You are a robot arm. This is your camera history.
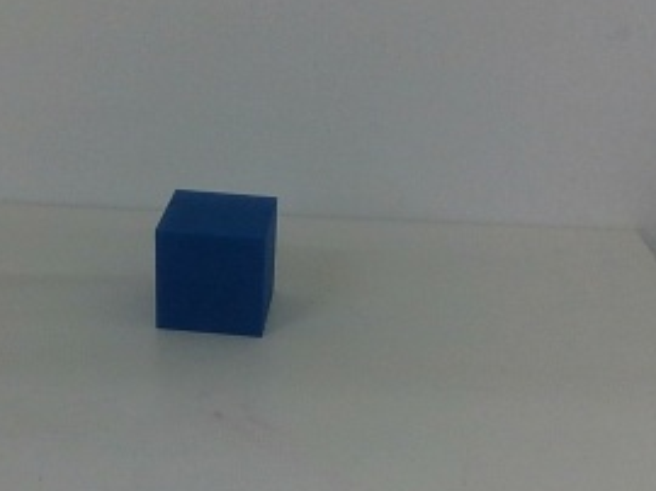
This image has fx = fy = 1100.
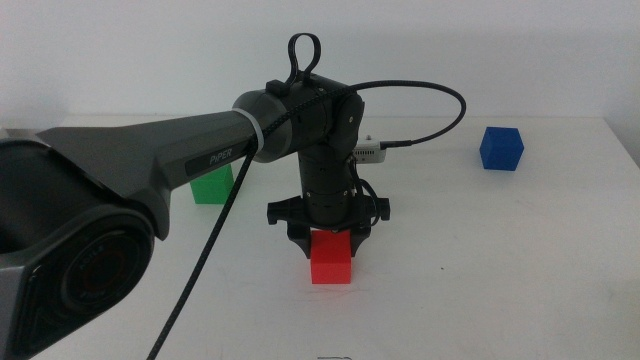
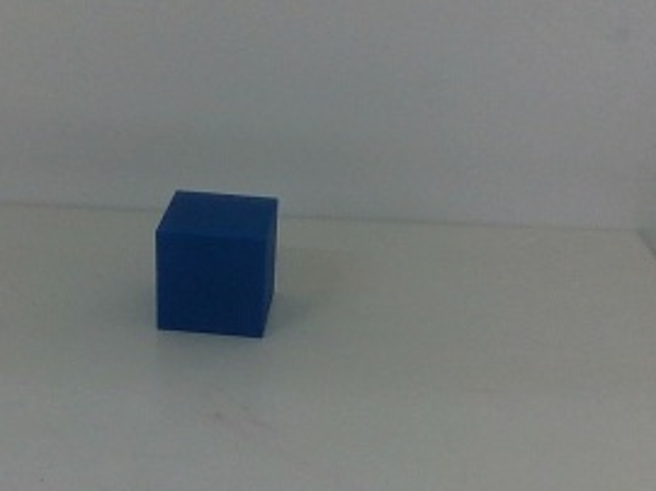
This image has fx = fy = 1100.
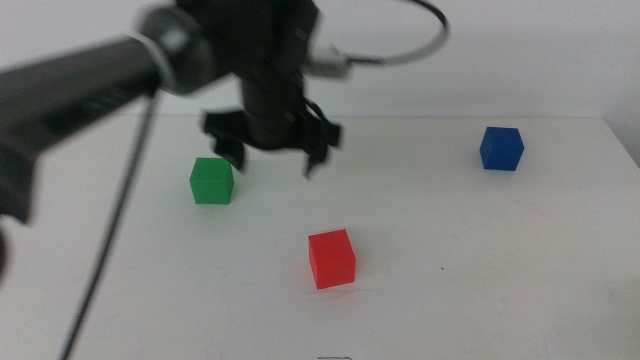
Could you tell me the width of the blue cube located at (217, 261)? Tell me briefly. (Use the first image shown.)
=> In reality, the blue cube located at (217, 261) is 5.3 cm wide.
